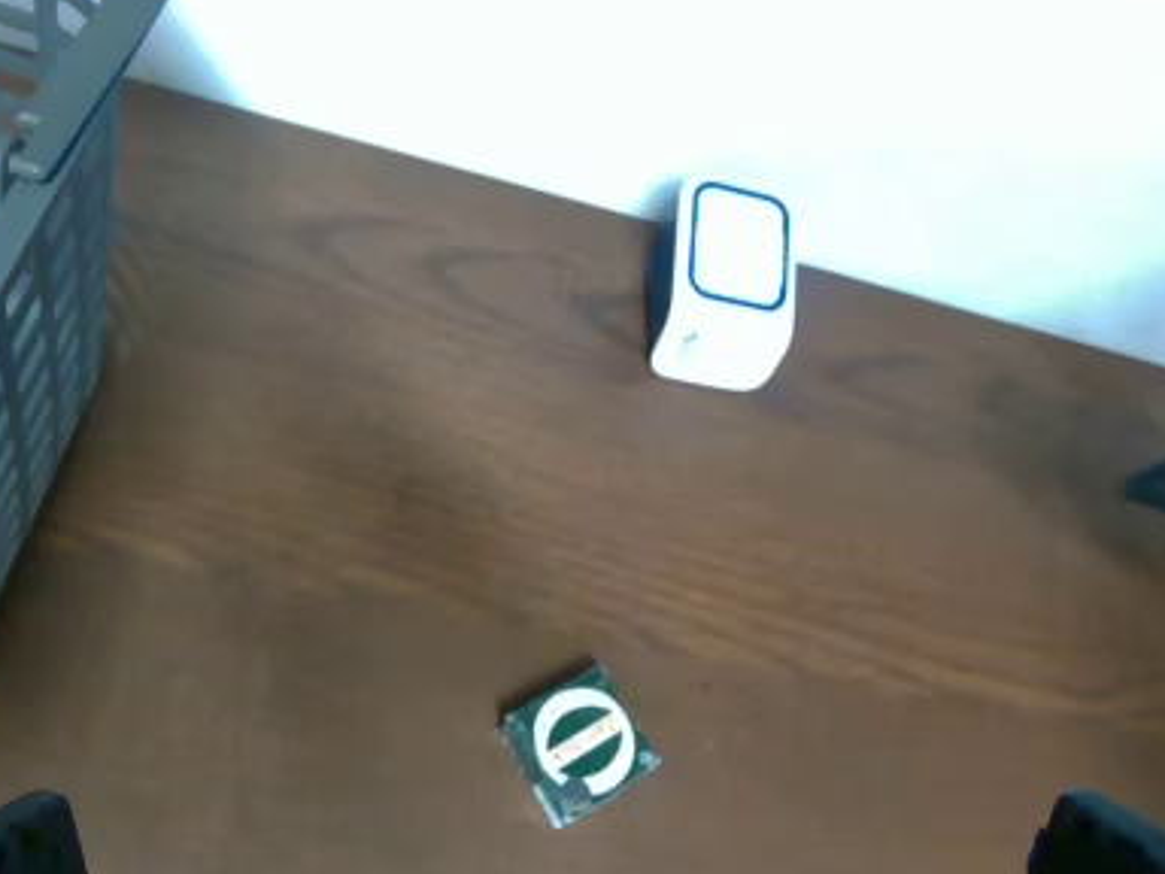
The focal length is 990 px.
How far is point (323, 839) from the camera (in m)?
0.48
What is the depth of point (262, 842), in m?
0.47
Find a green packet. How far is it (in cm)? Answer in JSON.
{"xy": [574, 738], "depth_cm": 51.9}
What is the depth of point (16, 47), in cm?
45.4
